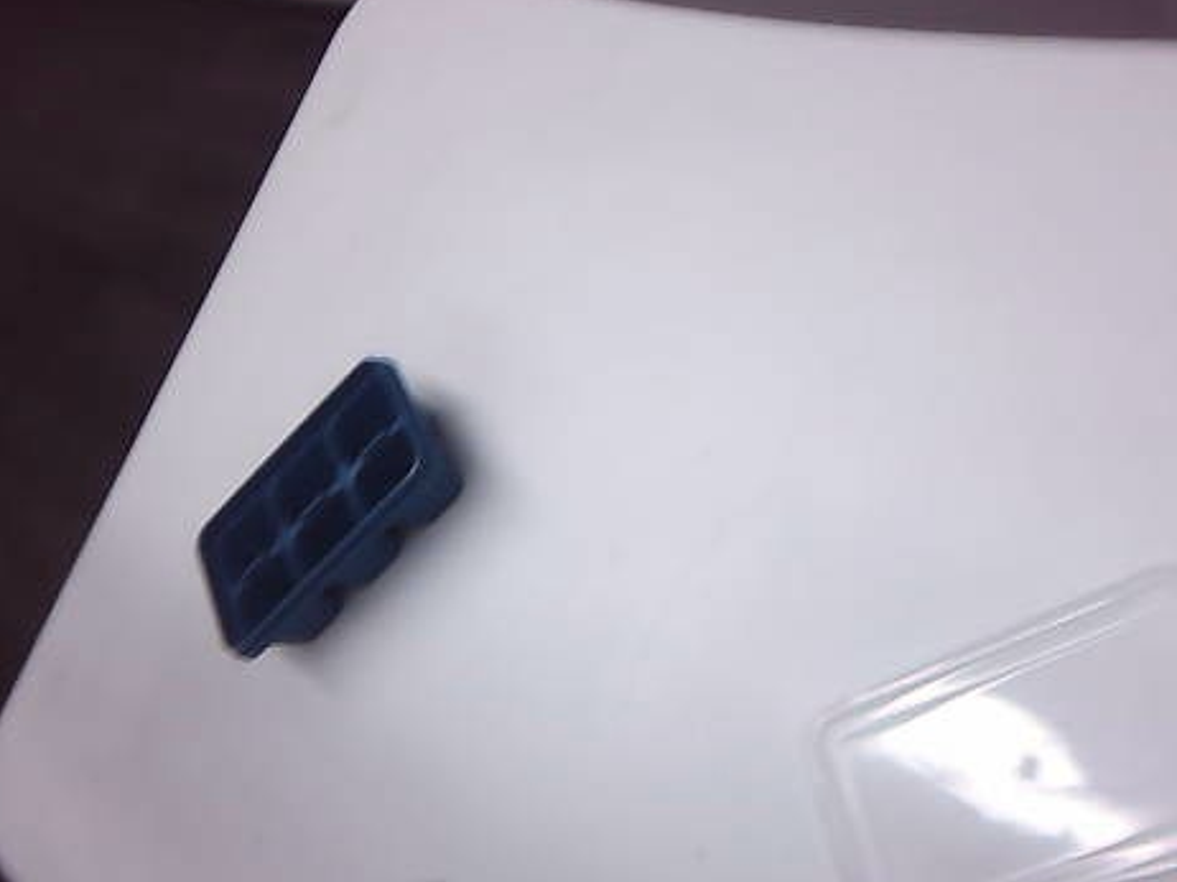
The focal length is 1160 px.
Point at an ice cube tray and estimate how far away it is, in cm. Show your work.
Position in the image: (329, 508)
Edges: (216, 624), (429, 411)
Apparent size = √((429 − 216)² + (624 − 411)²) = 301 px
Physical size ≈ 11.8 cm
Depth = focal length × physical size / apparent size = 1160 × 11.8 / 301 = 45.5 cm
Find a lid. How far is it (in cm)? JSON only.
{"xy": [1063, 753], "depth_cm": 29.1}
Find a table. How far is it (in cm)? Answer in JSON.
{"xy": [854, 291], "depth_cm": 36.9}
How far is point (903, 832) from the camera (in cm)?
30.8
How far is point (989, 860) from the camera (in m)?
0.293
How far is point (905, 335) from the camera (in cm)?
35.4
